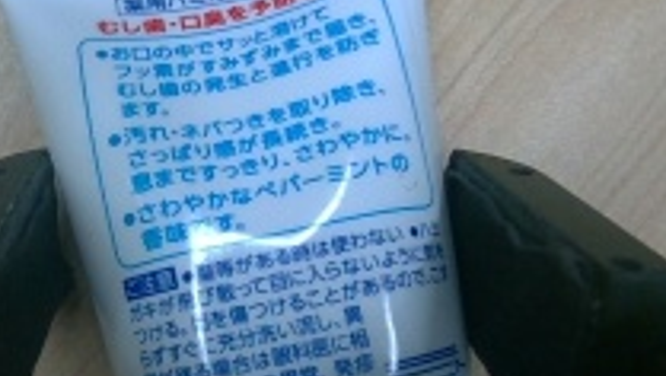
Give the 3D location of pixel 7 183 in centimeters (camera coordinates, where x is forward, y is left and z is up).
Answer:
(7.9, 3.9, 0.1)

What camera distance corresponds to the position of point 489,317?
3.37 inches

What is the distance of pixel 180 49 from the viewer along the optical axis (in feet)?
0.302

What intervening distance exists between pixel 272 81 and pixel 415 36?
0.020 m

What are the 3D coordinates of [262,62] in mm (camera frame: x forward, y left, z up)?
(92, 10, 17)

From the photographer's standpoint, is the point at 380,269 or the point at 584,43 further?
the point at 584,43

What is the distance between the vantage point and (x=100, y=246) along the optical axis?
7.8 cm

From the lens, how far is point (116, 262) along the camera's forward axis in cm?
7.7

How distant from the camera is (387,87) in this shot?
0.090 metres

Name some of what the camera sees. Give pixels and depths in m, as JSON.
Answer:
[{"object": "white toothpaste tube", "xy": [250, 157], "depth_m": 0.081}]

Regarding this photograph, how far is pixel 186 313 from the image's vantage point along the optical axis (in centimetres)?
7.6

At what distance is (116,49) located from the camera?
89mm

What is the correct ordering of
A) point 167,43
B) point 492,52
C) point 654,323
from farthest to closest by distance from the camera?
point 492,52
point 167,43
point 654,323

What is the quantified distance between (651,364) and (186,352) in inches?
1.86

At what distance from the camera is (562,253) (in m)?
0.075

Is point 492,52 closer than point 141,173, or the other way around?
point 141,173
